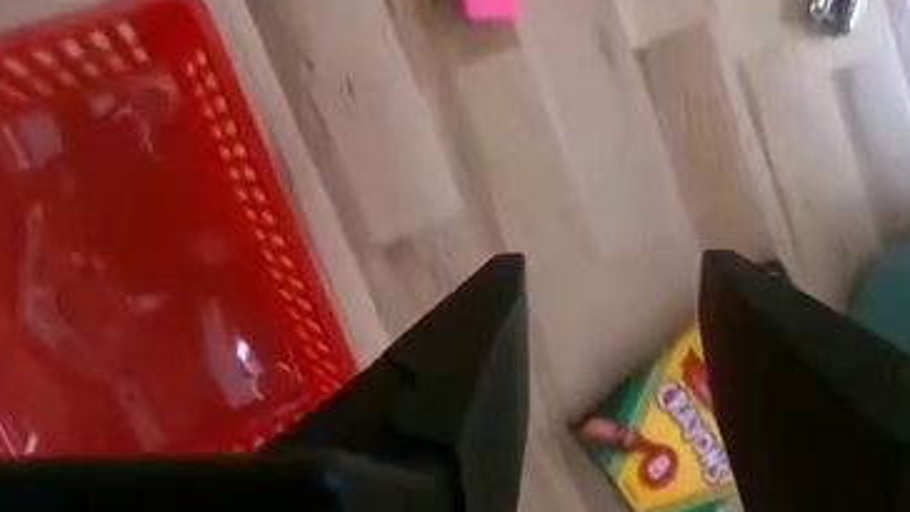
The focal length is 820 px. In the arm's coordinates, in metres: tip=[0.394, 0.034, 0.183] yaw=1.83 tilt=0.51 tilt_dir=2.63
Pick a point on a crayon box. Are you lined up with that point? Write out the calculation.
Crayon box: at (666, 430)
Where the gripper would land: (380, 195)
Offset right in the picture ≈ 0.116 m
Offset up in the picture ≈ -0.098 m
Picture right, in the arm's axes = (cos(yaw), sin(yaw)) = (cos(1.83), sin(1.83)) = (-0.256, 0.967)
Picture up, in the arm's axes = (-sin(yaw), cos(yaw)) = (-0.967, -0.256)
Move = offset right · picture right + offset up · picture up = 0.116 · (-0.256, 0.967) + (-0.098) · (-0.967, -0.256) = (0.065, 0.137) m
New position = tip + move = (0.394, 0.034) + (0.065, 0.137) = (0.459, 0.171) m
Distance to move = √(0.065² + 0.137²) = 0.152 m
Lined up (within 0.02 m)? 0.152 ≥ 0.02, so no
